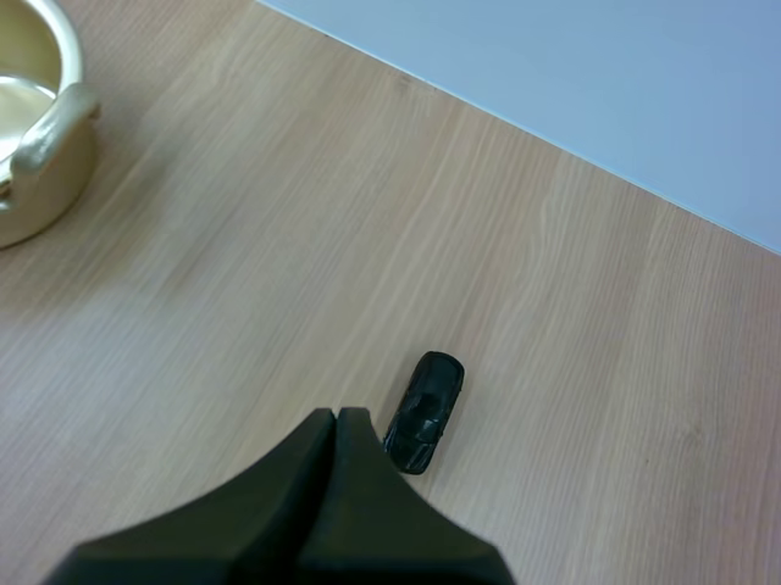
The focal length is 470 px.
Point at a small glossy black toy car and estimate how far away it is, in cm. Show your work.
Position in the image: (427, 405)
Endpoints: (402, 403), (446, 422)
Size in pixels = sqrt((446 - 402)**2 + (422 - 403)**2) = 48 px
Physical size ~ 2.6 cm
Depth = focal length * physical size / size in pixels = 470 * 2.6 / 48 = 25.5 cm
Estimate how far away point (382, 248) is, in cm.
30.7
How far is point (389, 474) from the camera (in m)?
0.081
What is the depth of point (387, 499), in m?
0.070
